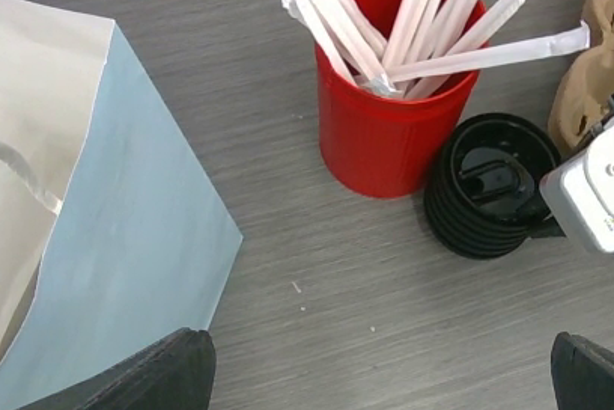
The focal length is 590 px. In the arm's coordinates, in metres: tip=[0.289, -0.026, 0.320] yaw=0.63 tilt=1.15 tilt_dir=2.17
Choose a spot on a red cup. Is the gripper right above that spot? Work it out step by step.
Red cup: at (381, 145)
Going straight down, the gripper lands at: (354, 404)
Offset right in the picture ≈ 0.013 m
Offset up in the picture ≈ 0.162 m
Picture right, in the arm's axes = (cos(yaw), sin(yaw)) = (cos(0.63), sin(0.63)) = (0.808, 0.589)
Picture up, in the arm's axes = (-sin(yaw), cos(yaw)) = (-0.589, 0.808)
Move = offset right × picture right + offset up × picture up = 0.013 × (0.808, 0.589) + 0.162 × (-0.589, 0.808) = (-0.085, 0.139) m
Target = tip + move = (0.289, -0.026) + (-0.085, 0.139) = (0.204, 0.113) m
Length of the move = √((-0.085)² + 0.139²) = 0.163 m
Lined up (within 0.02 m)? 0.163 ≥ 0.02, so no
